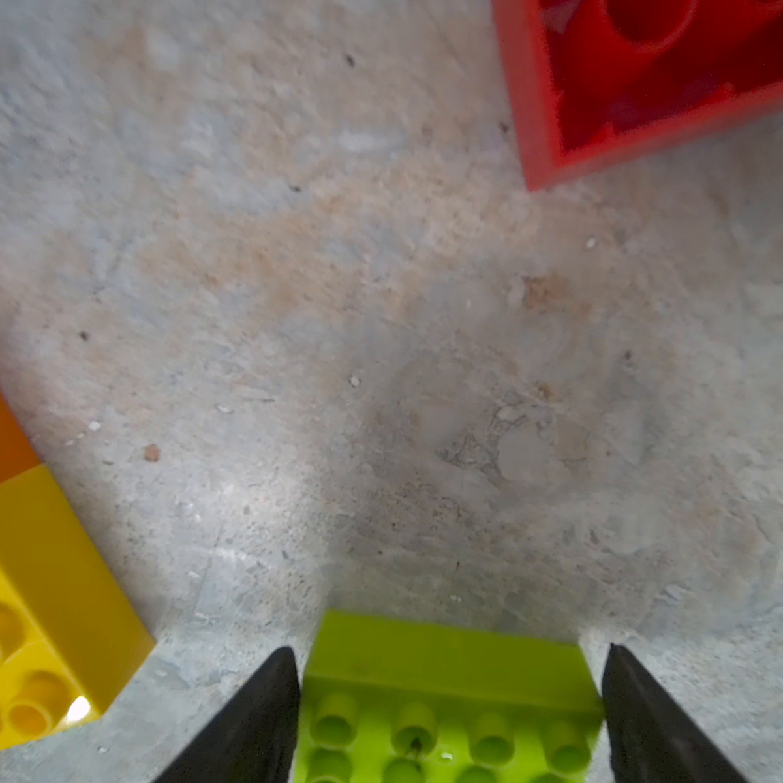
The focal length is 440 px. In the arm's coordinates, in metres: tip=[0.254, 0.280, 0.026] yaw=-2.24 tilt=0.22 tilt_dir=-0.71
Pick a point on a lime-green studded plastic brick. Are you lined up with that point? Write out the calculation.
Lime-green studded plastic brick: at (449, 702)
Where the gripper would land: (448, 664)
Offset right in the picture ≈ 0.001 m
Offset up in the picture ≈ -0.001 m
Picture right, in the arm's axes = (cos(yaw), sin(yaw)) = (cos(-2.24), sin(-2.24)) = (-0.620, -0.784)
Picture up, in the arm's axes = (-sin(yaw), cos(yaw)) = (0.784, -0.620)
Move = offset right × picture right + offset up × picture up = 0.001 × (-0.620, -0.784) + (-0.001) × (0.784, -0.620) = (-0.001, 0.000) m
Target = tip + move = (0.254, 0.280) + (-0.001, 0.000) = (0.253, 0.280) m
Length of the move = √((-0.001)² + 0.000²) = 0.001 m
Lined up (within 0.02 m)? 0.001 < 0.02, so yes
